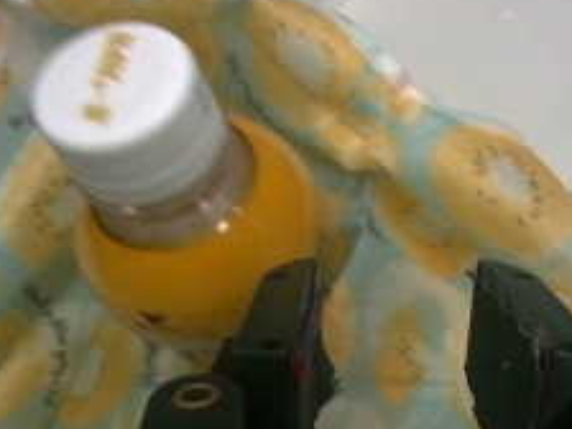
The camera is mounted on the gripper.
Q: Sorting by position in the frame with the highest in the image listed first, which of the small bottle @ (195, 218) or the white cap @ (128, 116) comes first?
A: the white cap
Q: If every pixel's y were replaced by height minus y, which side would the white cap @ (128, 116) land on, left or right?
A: left
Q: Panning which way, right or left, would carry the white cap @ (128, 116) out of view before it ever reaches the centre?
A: right
